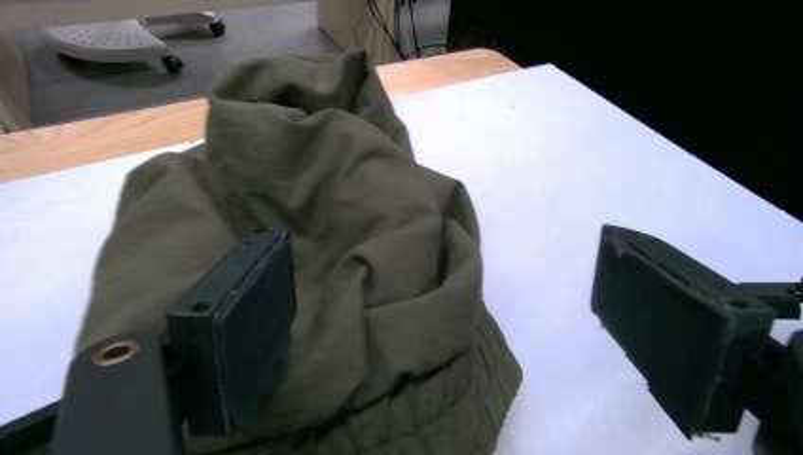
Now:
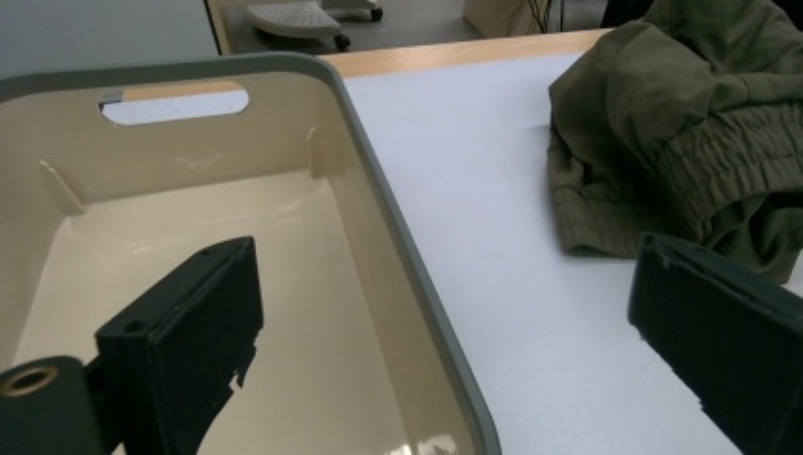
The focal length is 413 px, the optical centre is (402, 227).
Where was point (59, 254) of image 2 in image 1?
out of view
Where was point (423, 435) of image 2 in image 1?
out of view
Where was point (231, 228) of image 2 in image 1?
out of view
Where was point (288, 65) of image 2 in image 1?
out of view
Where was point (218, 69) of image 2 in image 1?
out of view
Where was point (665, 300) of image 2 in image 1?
on the gripper
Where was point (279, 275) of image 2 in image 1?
out of view
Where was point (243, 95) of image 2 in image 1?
out of view
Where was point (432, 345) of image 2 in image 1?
out of view
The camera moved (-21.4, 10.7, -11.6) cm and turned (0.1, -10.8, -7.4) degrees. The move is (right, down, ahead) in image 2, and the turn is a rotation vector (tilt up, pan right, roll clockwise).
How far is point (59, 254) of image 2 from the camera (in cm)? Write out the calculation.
In image 1: out of view, so can't triangulate
Depth ≈ 24.8 cm
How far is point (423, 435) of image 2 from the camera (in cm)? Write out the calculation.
In image 1: out of view, so can't triangulate
Depth ≈ 17.7 cm
